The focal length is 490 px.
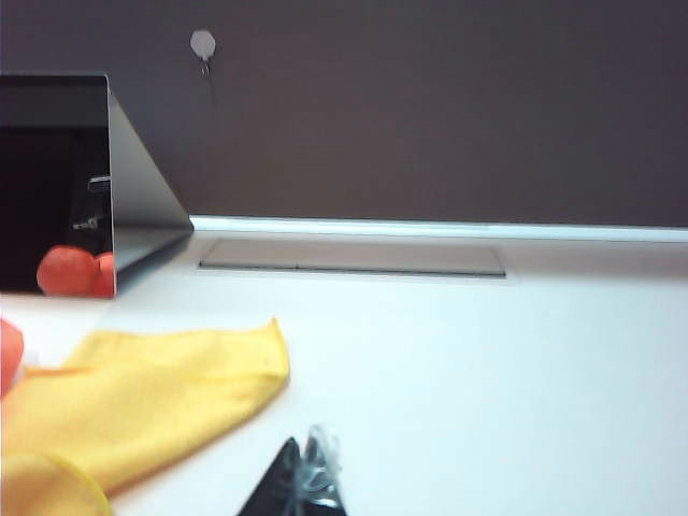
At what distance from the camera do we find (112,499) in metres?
0.290

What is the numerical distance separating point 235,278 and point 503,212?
1.234 ft

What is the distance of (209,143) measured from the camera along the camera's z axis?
2.180 feet

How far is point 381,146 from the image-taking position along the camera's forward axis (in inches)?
25.72

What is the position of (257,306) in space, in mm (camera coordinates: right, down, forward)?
(-96, 52, 508)

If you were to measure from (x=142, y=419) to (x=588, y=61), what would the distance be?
24.09 inches

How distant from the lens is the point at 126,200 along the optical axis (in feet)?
1.748

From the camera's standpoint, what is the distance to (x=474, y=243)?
67.5 cm

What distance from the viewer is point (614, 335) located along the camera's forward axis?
46.2 centimetres

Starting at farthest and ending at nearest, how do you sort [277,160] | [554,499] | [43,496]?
1. [277,160]
2. [554,499]
3. [43,496]

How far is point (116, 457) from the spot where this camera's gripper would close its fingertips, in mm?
256

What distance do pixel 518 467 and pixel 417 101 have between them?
456 millimetres

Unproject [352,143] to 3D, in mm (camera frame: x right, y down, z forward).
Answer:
(2, -151, 654)

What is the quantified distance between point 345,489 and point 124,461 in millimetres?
135

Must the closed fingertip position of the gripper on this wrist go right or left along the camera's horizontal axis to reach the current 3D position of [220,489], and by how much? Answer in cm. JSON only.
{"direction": "left", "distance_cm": 7.0}

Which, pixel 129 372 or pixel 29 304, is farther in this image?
pixel 29 304

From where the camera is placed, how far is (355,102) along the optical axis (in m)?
0.631

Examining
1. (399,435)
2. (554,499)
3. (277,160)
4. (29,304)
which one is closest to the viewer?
(554,499)

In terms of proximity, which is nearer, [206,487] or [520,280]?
[206,487]

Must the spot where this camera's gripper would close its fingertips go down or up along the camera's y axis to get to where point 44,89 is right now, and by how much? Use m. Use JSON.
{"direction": "up", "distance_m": 0.205}

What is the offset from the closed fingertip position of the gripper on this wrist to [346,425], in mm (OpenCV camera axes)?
(6, 83, 254)

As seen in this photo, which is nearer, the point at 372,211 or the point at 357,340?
the point at 357,340

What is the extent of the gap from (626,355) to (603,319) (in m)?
0.061

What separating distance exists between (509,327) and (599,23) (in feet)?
1.265

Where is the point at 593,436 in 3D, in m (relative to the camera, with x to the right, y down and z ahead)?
(0.169, 0.125, 0.341)

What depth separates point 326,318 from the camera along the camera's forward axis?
0.485 metres

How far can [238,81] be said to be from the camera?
62.8cm
